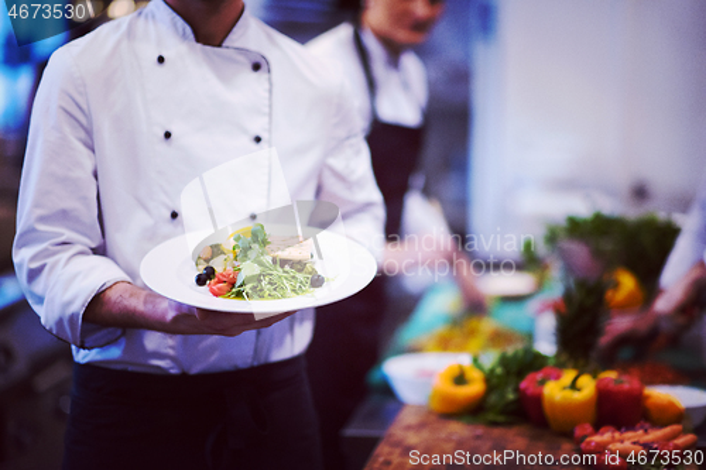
1. Please tell me the depth of the yellow bell pepper seen at <569, 401> as seen from the camera. Answer in a sentence.
The distance from the camera to the yellow bell pepper seen at <569, 401> comes out to 1.26 metres.
2. Report the depth value at the white round plate seen at <332, 266>. Answer in a sentence.
From where the picture was taken, the white round plate seen at <332, 266> is about 1.08 metres away.
3. Between the plated dish seen at <259, 270> and the white round plate seen at <332, 266>, how far is it? Answer in a sentence.
The estimated distance from the plated dish seen at <259, 270> to the white round plate seen at <332, 266> is 0.10 metres.
